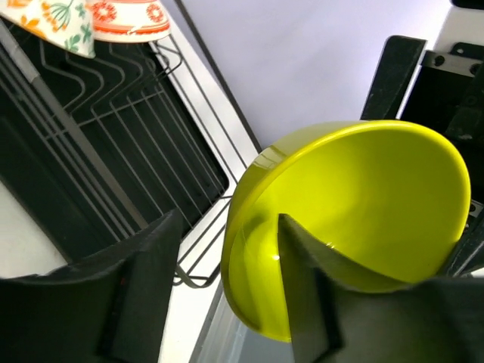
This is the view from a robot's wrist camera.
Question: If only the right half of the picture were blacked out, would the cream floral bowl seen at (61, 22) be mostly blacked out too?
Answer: No.

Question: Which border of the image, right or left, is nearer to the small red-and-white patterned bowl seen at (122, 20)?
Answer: Left.

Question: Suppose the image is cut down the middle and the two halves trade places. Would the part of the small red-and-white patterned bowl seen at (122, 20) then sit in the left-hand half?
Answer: No.

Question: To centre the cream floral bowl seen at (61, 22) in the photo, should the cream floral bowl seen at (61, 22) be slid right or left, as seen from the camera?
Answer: Right.

